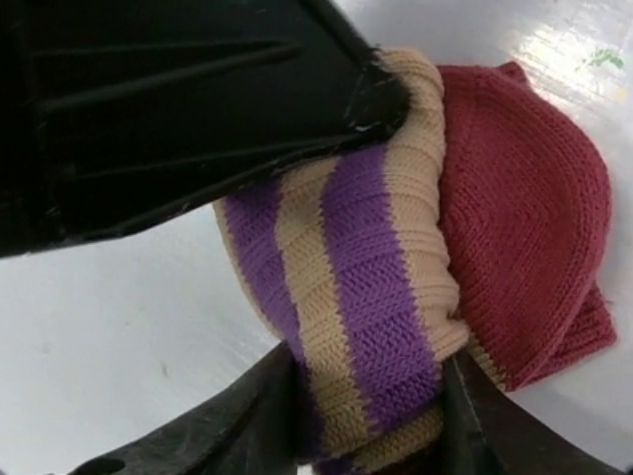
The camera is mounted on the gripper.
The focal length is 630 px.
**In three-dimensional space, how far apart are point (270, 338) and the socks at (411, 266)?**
73 mm.

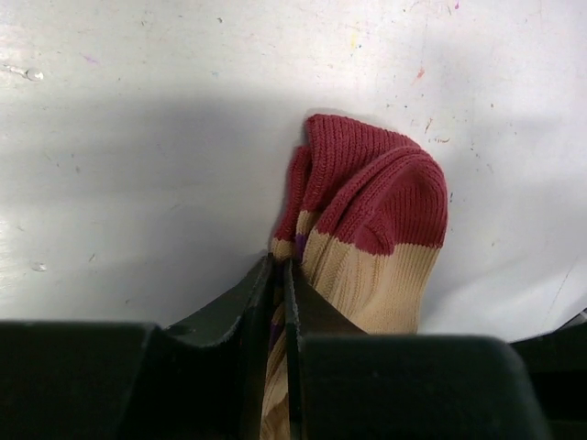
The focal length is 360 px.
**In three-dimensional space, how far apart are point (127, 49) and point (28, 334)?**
98 mm.

